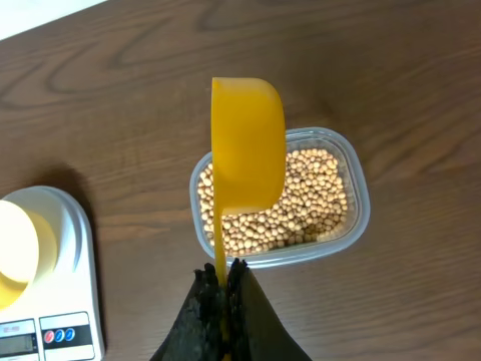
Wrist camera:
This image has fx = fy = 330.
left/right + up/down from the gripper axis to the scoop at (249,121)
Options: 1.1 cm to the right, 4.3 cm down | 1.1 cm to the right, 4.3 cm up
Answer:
1.1 cm to the right, 4.3 cm up
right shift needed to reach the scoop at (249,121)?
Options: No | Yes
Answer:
Yes
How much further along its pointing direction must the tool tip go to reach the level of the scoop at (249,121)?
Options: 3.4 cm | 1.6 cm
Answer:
3.4 cm
